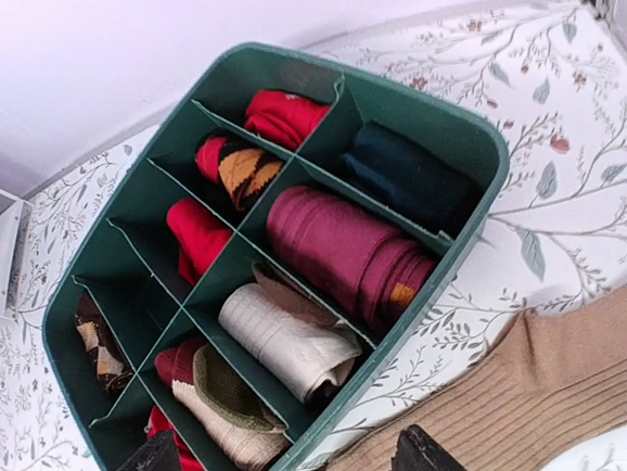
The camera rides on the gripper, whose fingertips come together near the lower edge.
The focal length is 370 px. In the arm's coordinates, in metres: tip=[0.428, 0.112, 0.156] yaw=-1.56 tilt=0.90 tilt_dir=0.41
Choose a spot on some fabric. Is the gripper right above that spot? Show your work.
Fabric: at (549, 390)
Spot straight below the gripper: (389, 411)
Gap right in the image ~ 0.102 m
Gap up in the image ~ 0.000 m
Image right, in the arm's axes = (cos(yaw), sin(yaw)) = (cos(-1.56), sin(-1.56)) = (0.011, -1.000)
Image up, in the arm's axes = (-sin(yaw), cos(yaw)) = (1.000, 0.011)
Move = gap right * image right + gap up * image up = 0.102 * (0.011, -1.000) + 0.000 * (1.000, 0.011) = (0.001, -0.102) m
Goal = tip + move = (0.428, 0.112) + (0.001, -0.102) = (0.429, 0.010) m
Distance to move = sqrt(0.001**2 + (-0.102)**2) = 0.102 m
Lined up (within 0.02 m)? 0.102 >= 0.02, so no
